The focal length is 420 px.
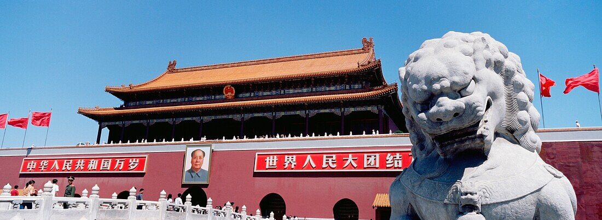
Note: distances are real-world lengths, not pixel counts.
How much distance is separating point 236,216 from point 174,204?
9.80 ft

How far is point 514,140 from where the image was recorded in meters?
3.02

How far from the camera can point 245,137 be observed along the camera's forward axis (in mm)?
21391

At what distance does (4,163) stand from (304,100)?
1596 cm

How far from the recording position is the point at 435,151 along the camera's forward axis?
3.10 meters

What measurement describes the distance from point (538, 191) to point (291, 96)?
727 inches

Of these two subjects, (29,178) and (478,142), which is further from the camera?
(29,178)

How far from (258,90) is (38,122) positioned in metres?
11.5

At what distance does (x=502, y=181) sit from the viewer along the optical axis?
8.80 ft

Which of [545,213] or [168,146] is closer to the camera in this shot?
[545,213]

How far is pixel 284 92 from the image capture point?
21.5 m

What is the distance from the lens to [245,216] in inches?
527

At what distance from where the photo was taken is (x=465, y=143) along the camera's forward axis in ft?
9.23

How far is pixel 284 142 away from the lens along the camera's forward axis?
1689 centimetres

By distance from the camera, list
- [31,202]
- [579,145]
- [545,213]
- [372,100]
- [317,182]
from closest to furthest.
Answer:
[545,213] → [31,202] → [579,145] → [317,182] → [372,100]

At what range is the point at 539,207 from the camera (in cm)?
263

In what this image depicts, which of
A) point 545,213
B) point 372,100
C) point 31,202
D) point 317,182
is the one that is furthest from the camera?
point 372,100

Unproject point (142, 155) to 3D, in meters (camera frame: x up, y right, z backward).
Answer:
(-2.08, -7.23, -19.14)

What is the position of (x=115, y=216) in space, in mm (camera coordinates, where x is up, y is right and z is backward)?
(-2389, -4136, -9367)

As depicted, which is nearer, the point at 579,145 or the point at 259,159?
the point at 579,145

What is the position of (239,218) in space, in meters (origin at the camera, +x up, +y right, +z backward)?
(-3.39, -1.93, -13.16)

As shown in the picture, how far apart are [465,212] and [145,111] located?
21.6 m

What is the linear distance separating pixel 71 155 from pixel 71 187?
36.4 ft
